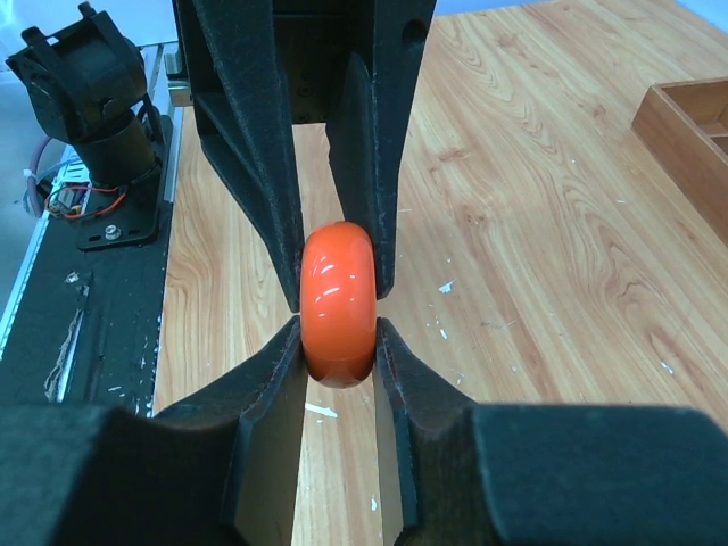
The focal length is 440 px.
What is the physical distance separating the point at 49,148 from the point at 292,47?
0.49m

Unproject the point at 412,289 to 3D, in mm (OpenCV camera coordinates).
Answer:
(41, 16, 353)

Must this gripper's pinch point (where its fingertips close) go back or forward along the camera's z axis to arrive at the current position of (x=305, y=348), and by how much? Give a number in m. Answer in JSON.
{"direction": "back", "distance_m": 0.032}

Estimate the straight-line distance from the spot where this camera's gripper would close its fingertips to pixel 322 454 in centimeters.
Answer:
16.2

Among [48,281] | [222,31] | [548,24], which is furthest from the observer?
[548,24]

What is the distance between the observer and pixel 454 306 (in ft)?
1.12

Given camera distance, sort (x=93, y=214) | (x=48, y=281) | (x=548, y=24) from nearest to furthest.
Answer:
(x=48, y=281), (x=93, y=214), (x=548, y=24)

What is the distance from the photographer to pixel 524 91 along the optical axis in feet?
1.70

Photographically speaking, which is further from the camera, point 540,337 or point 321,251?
point 540,337

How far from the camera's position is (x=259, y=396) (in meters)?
0.08

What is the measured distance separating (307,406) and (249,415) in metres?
0.24

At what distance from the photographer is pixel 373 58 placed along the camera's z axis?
121 millimetres

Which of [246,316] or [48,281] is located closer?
[246,316]

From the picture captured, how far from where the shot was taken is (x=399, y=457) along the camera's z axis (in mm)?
58

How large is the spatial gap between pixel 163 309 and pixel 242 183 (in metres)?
0.23

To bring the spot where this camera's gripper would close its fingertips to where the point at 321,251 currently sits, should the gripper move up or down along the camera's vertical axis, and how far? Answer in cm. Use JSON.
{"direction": "up", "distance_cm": 2.4}

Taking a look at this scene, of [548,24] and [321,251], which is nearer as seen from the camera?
[321,251]

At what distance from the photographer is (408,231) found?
391 millimetres

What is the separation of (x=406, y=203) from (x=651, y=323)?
219 mm

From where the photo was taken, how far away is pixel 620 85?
51.7cm

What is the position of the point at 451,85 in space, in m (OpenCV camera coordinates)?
(0.110, -0.224, 0.536)

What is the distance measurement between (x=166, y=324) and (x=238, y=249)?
0.09 meters

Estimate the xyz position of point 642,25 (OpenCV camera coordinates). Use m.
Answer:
(0.389, -0.338, 0.605)

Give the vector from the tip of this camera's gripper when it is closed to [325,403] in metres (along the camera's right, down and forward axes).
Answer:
(-0.017, 0.070, 0.150)

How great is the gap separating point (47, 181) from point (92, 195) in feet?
0.25

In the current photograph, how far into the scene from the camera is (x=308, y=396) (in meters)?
0.30

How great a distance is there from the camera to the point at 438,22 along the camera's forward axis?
645mm
